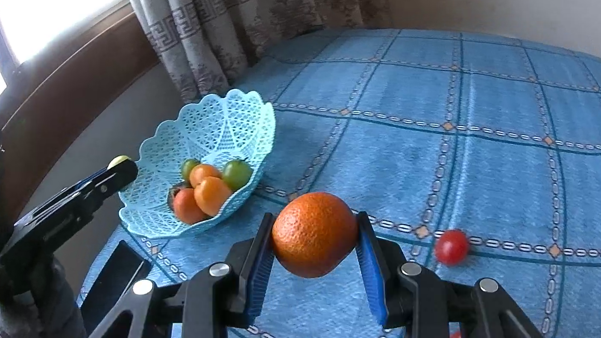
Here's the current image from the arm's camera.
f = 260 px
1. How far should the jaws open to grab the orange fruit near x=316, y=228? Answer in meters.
0.036 m
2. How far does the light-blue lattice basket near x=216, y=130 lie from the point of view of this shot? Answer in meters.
0.346 m
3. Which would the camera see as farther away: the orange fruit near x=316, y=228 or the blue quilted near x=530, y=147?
the blue quilted
